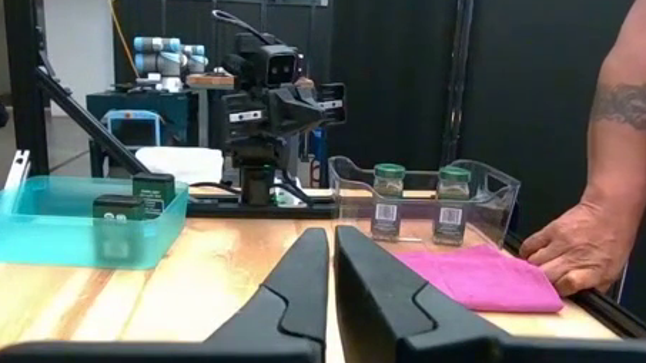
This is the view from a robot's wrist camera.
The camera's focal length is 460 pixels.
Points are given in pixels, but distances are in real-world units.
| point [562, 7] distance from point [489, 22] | 0.19 m |
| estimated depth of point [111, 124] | 2.62 m |
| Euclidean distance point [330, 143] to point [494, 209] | 1.03 m |
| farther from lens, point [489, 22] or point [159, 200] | Point [489, 22] |
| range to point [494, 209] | 0.66 m |
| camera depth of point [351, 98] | 1.59 m |
